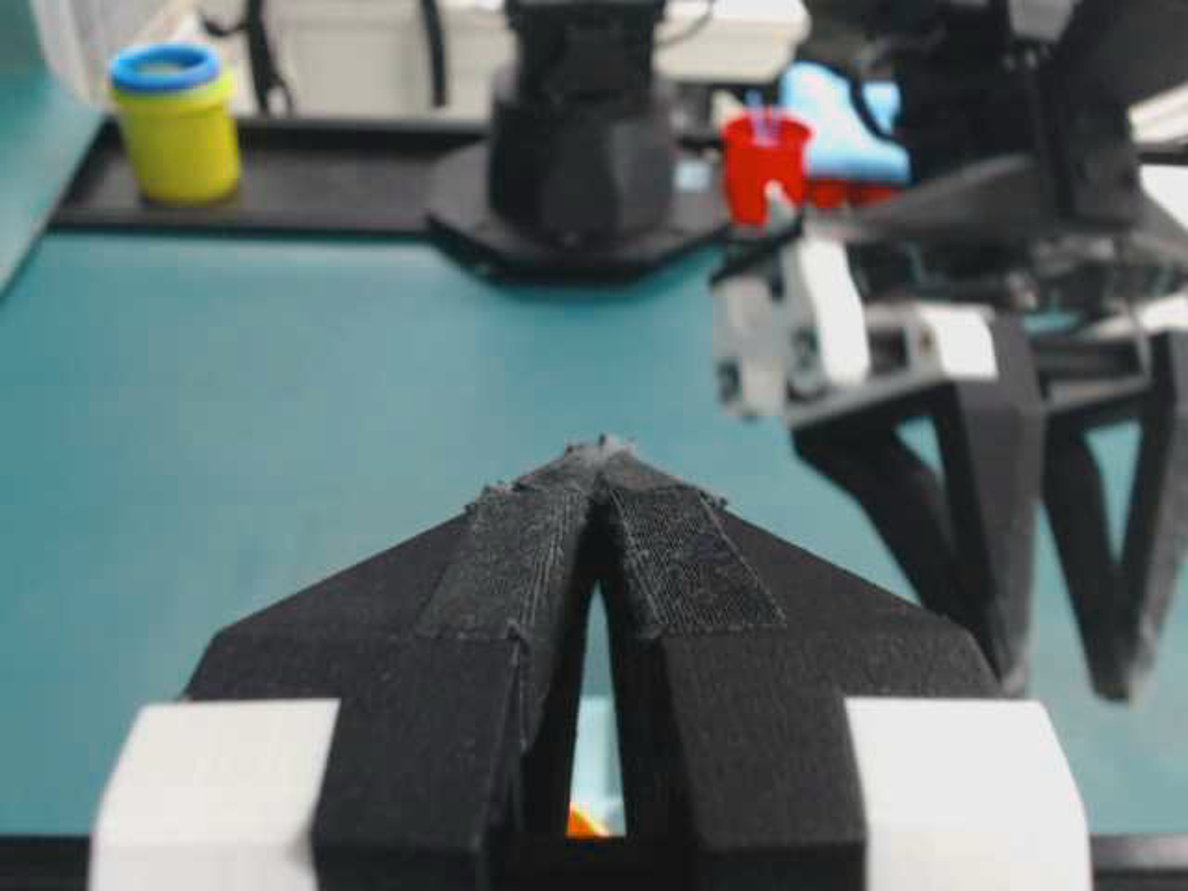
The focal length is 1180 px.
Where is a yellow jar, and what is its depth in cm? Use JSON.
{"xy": [171, 121], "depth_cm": 65.5}
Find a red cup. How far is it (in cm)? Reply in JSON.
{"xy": [765, 164], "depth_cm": 72.1}
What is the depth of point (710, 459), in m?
0.523
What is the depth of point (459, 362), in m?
0.580
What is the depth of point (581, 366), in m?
0.582
